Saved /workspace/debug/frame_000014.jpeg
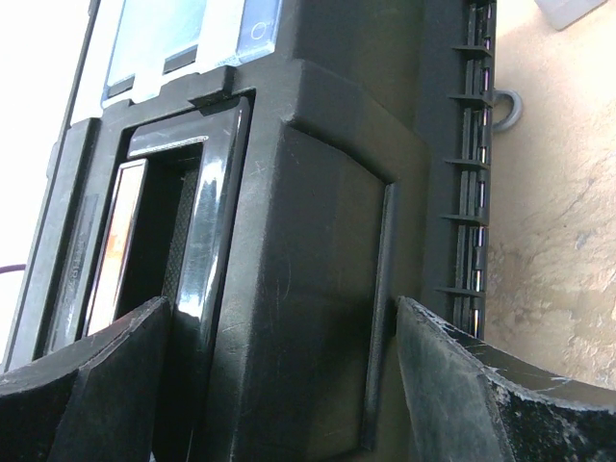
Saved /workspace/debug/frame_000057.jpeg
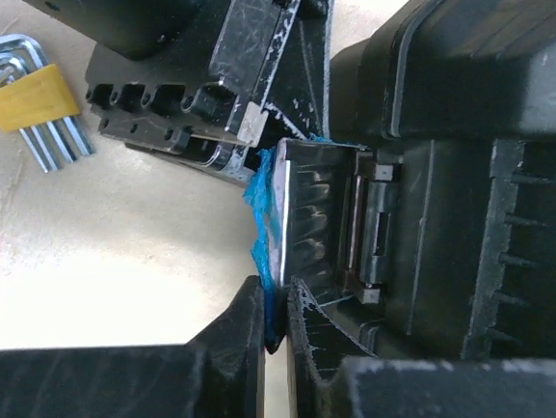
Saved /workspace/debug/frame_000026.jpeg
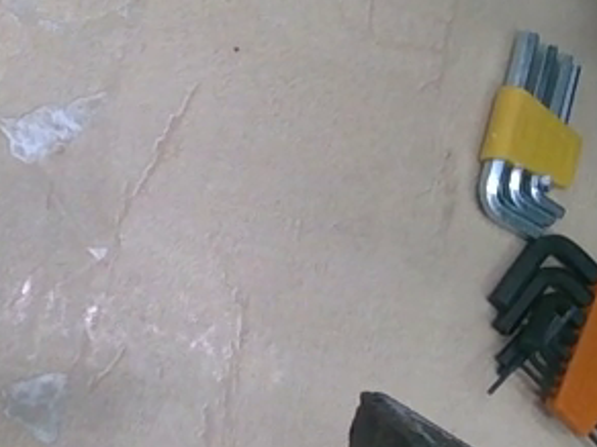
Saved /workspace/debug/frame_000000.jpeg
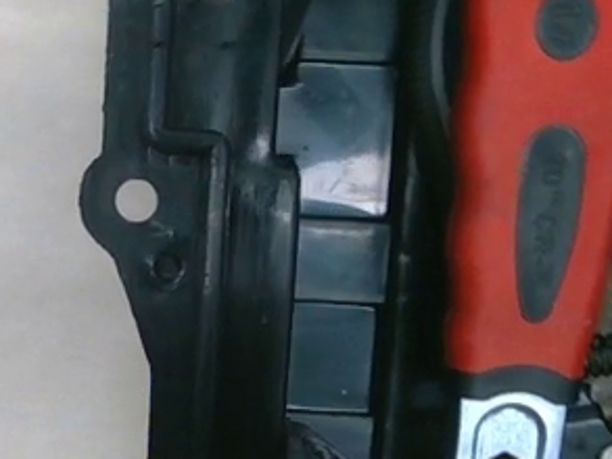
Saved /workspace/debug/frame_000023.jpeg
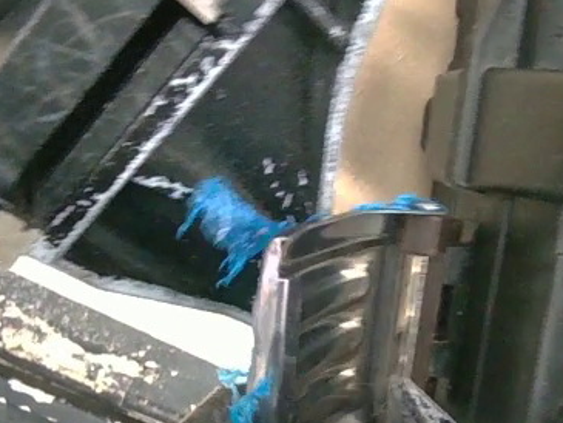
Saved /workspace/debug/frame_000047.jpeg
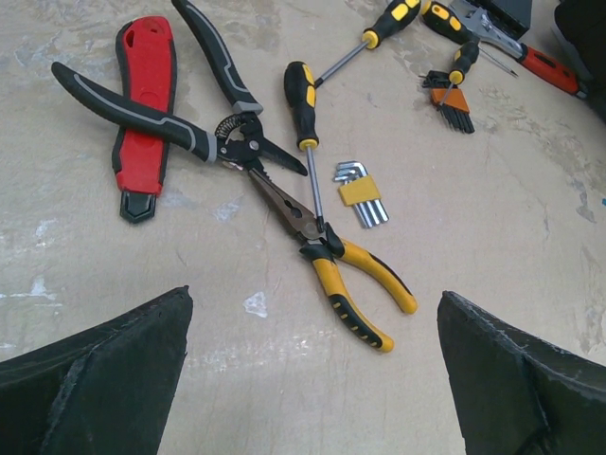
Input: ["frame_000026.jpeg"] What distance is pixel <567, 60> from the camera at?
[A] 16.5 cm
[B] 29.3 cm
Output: B
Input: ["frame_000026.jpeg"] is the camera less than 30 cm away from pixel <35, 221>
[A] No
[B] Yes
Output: B
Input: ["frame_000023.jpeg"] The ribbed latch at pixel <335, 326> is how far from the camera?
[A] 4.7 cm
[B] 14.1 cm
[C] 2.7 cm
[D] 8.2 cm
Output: B
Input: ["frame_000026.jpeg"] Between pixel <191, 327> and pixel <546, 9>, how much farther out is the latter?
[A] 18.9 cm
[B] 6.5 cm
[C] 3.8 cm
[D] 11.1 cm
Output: B
